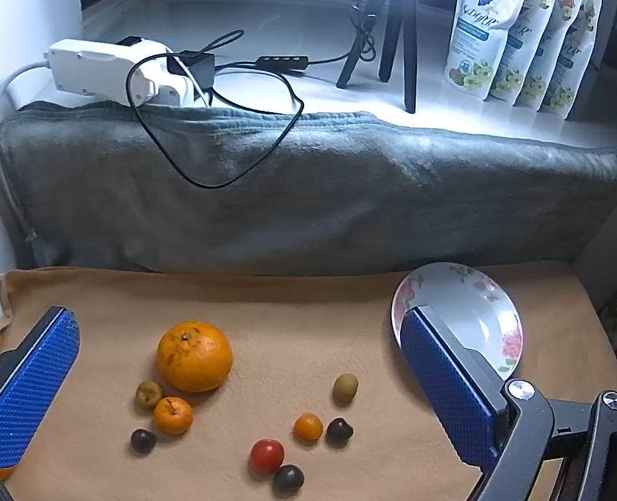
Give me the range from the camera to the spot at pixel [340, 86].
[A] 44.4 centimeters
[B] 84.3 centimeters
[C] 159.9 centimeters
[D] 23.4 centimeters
A
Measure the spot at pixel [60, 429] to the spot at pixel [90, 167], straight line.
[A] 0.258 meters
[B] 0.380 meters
A
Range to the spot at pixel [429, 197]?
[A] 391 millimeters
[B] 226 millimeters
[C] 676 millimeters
A
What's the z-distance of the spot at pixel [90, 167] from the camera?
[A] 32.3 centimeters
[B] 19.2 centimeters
A
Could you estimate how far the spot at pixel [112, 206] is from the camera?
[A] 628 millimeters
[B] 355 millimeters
B
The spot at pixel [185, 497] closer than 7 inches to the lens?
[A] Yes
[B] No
B
